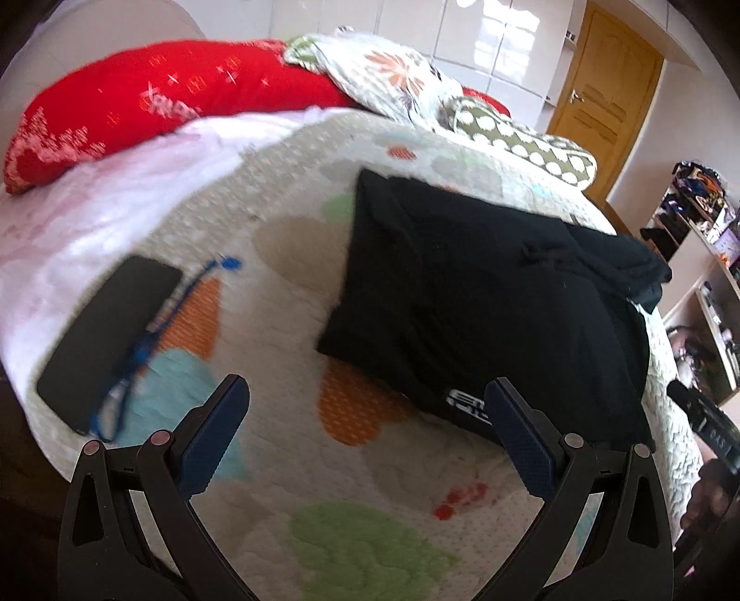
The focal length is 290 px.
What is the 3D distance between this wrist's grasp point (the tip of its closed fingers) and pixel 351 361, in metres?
0.035

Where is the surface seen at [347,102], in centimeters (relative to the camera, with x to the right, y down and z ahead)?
(-4.8, -49.4, 58.0)

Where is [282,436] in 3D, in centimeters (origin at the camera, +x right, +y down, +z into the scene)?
(-4.7, 7.5, 14.1)

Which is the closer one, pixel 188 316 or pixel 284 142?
pixel 188 316

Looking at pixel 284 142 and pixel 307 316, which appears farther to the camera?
pixel 284 142

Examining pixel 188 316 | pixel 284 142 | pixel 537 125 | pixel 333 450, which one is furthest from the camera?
pixel 537 125

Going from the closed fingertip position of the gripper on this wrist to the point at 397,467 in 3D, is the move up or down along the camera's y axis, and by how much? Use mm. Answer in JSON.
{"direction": "down", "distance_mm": 58}

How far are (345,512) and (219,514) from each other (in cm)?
6.9

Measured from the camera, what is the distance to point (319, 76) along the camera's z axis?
0.505 m

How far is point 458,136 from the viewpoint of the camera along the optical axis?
573 mm

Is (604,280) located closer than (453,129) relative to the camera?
Yes

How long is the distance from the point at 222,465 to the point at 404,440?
0.105 meters

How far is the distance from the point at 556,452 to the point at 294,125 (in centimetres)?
56.1

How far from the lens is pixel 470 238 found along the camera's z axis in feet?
0.866

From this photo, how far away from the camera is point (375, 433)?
5.92 inches

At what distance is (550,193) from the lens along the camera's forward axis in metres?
0.457

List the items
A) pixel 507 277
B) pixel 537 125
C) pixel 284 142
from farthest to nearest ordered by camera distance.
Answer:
pixel 537 125 > pixel 284 142 > pixel 507 277

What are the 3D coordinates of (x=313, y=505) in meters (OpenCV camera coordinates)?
(-0.028, 0.107, 0.119)

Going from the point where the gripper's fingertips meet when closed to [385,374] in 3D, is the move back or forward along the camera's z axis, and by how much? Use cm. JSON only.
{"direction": "forward", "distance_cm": 2.6}

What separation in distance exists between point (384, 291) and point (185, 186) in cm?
29.7

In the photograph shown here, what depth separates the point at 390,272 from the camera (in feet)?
0.698

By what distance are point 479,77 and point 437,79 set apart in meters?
1.347

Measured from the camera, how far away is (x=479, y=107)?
0.518 meters

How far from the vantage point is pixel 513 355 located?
0.181m

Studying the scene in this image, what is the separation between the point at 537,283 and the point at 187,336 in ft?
0.959

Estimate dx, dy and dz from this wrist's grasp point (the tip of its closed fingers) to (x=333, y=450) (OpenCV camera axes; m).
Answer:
(-0.018, 0.047, 0.010)

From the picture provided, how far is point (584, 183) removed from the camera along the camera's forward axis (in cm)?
52.9
